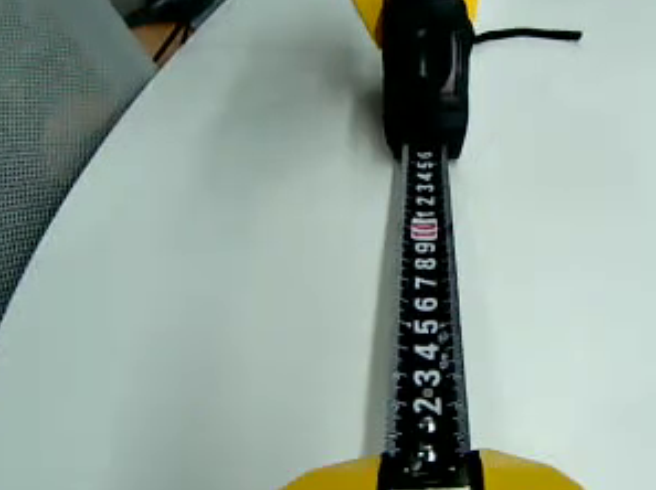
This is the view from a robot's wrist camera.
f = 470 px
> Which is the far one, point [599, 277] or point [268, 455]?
point [599, 277]
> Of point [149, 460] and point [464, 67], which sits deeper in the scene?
point [464, 67]
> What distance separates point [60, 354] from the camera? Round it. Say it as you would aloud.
eight inches
